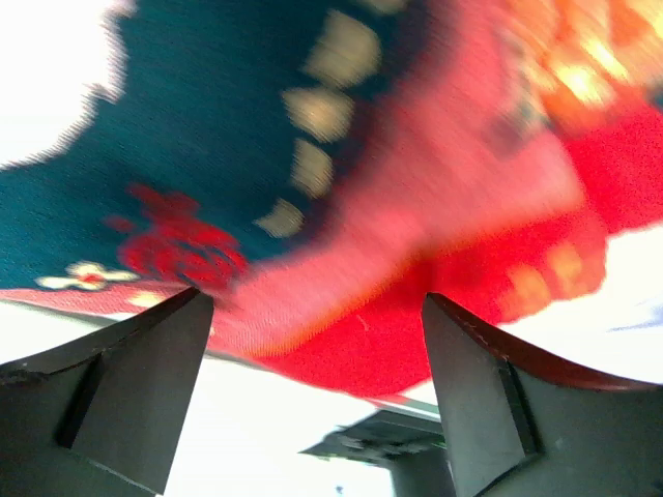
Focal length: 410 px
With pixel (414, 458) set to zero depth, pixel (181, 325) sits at -8.9 inches.
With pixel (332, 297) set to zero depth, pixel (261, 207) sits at -1.2 inches.
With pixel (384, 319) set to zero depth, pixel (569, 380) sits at -3.8 inches.
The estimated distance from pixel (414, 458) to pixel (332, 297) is 10.4 inches.
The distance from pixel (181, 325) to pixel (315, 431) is 9.2 inches.
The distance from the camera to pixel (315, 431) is 12.6 inches.
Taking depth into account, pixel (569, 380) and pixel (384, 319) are 3.8 inches apart.
